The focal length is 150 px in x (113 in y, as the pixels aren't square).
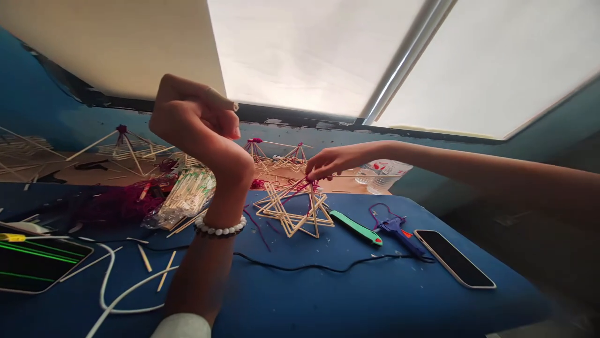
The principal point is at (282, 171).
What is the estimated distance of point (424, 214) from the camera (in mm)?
511

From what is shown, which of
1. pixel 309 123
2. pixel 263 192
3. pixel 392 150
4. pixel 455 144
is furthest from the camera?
pixel 455 144

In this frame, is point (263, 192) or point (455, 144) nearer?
point (263, 192)

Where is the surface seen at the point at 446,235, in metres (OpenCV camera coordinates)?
(0.472, 0.245, 0.430)

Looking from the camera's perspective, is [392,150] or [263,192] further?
[263,192]

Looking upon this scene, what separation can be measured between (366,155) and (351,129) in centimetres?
52.5

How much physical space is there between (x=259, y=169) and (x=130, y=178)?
0.417m

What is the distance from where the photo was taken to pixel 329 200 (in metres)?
0.495

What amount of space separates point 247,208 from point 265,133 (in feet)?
1.390

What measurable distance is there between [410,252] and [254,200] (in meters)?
0.424

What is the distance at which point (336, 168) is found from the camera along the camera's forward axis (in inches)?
10.02

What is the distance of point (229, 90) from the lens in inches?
20.96

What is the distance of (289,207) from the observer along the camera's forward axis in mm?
589

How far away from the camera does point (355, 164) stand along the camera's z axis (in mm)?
248

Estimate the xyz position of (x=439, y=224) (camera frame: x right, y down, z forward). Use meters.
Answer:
(0.495, 0.224, 0.472)

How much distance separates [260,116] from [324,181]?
1.404ft

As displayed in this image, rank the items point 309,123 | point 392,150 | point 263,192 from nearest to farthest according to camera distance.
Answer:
point 392,150 → point 263,192 → point 309,123

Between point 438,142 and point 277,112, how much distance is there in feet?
3.157

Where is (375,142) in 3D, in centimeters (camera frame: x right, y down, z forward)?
(14.7, -5.8, 23.7)

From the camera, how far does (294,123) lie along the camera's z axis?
0.623 m

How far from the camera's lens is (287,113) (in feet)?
1.945

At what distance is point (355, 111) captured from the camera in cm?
62.2
